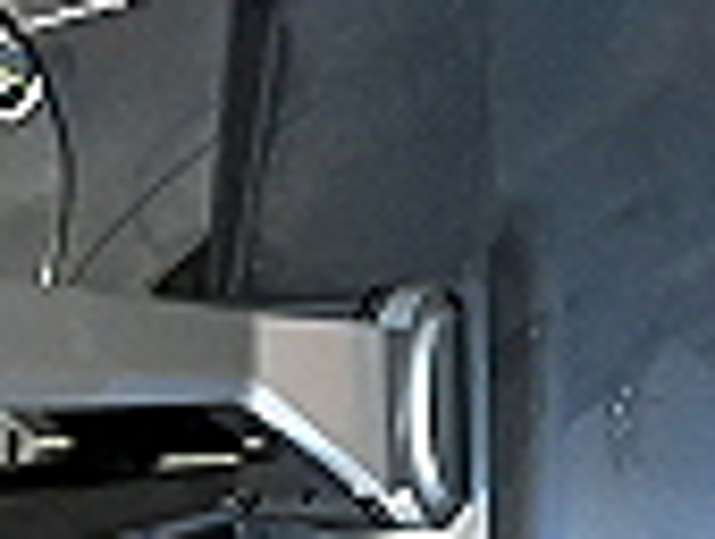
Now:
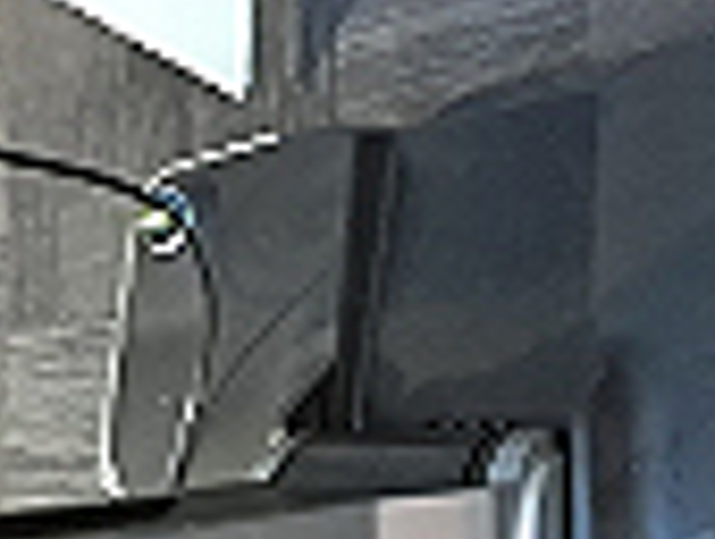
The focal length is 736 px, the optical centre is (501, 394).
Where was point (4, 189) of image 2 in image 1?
out of view
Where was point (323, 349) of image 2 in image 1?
[197, 223]
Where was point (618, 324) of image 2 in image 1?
[514, 186]
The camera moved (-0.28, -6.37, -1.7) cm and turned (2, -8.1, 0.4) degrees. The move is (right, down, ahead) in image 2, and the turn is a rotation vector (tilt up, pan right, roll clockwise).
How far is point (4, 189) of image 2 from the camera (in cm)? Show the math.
Same point in image 1: out of view, so can't triangulate
Depth ≈ 113.7 cm
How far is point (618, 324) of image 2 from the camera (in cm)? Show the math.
Same point in image 1: (514, 186)
Lens distortion: small
Without the rotation = (514, 186) rotated by (-2, 8.1, -0.4) degrees = (617, 211)
Disparity in y = 211 − 324 = -113 px
Pixels from centre = 211 − 394 = -183 px
Depth = (focal length × move down − pixels from centre × move ahead) ÷ disparity = (736 × (-6.37) − (-183) × (-1.7)) ÷ (-113) = (-4688.32 − 311.1) ÷ (-113) = -4999.42 ÷ (-113) = 44.2 cm
